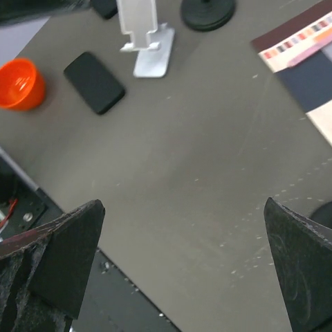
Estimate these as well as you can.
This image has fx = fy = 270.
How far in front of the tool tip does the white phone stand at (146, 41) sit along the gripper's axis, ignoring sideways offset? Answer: 39.6cm in the pointing direction.
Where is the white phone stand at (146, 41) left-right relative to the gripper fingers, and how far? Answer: About 7.2cm to the left, I think.
